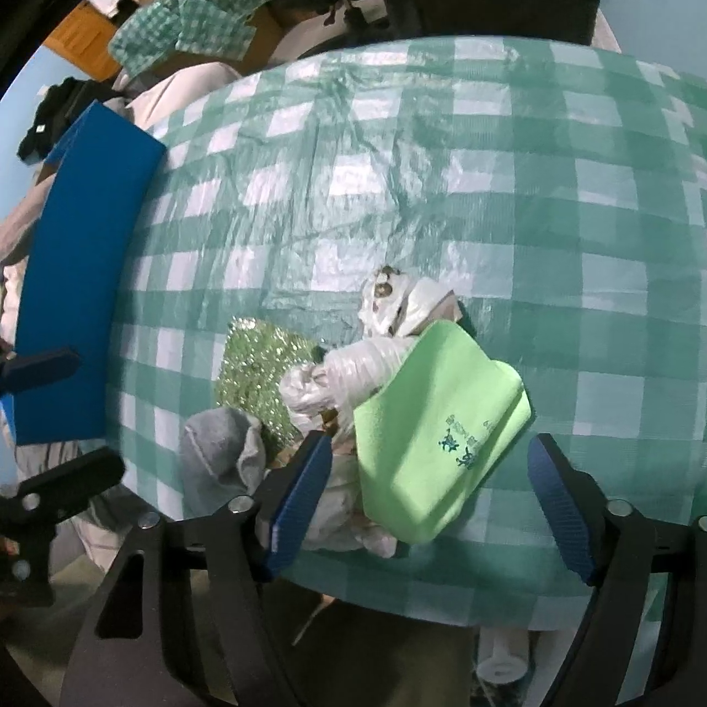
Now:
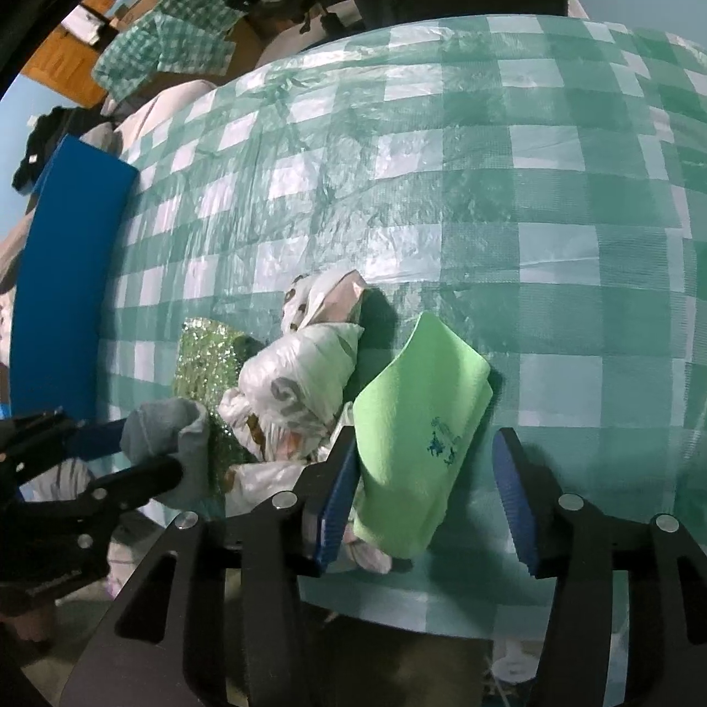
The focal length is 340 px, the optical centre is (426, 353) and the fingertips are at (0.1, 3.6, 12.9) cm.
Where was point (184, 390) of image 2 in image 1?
[232, 395]
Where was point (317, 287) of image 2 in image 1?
[418, 294]
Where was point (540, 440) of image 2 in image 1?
[588, 448]
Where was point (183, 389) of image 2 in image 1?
[230, 393]
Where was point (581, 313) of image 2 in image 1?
[630, 339]
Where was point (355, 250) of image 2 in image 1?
[429, 259]
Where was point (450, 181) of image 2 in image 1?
[522, 206]
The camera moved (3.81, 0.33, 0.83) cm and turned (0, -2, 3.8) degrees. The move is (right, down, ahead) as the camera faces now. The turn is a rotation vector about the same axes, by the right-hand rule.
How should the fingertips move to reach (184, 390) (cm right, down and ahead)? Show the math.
Match in image 1: (232, 395)
Lens distortion: too large to triangulate
Depth by eye: about 16.7 cm
Right of the camera: about -14.7 cm
Down from the camera: about 2.3 cm
From the fingertips = (right, down, depth) - fingertips = (-14.7, 2.3, 16.7) - (0.1, 3.6, 12.9) = (-14.8, -1.3, 3.8) cm
Between the fingers? no
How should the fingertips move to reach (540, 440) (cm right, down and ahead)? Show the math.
Match in image 1: (588, 448)
Lens distortion: too large to triangulate
Depth by eye: about 13.3 cm
Right of the camera: about 4.7 cm
Down from the camera: about 3.6 cm
From the fingertips = (right, down, depth) - fingertips = (4.7, 3.6, 13.3) - (0.1, 3.6, 12.9) = (4.6, 0.0, 0.4) cm
Between the fingers? maybe
